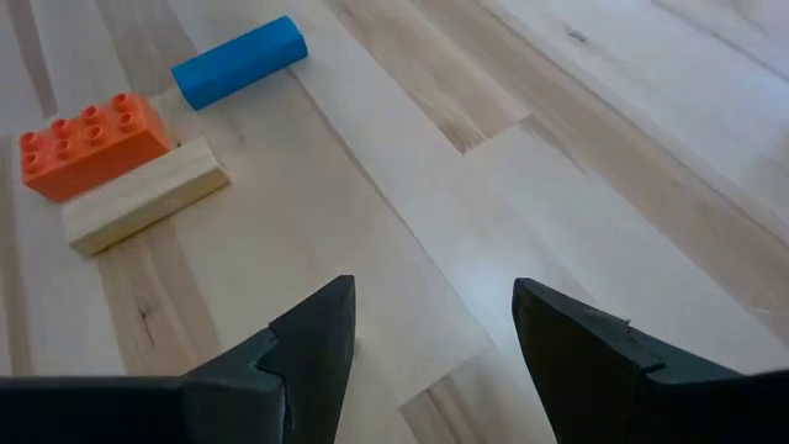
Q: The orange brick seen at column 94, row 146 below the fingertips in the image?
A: no
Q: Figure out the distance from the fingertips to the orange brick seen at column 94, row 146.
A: 19.6 centimeters
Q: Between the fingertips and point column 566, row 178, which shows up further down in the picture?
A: the fingertips
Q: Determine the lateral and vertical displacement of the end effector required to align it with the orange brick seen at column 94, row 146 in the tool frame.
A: 16.5 centimeters left; 2.3 centimeters up
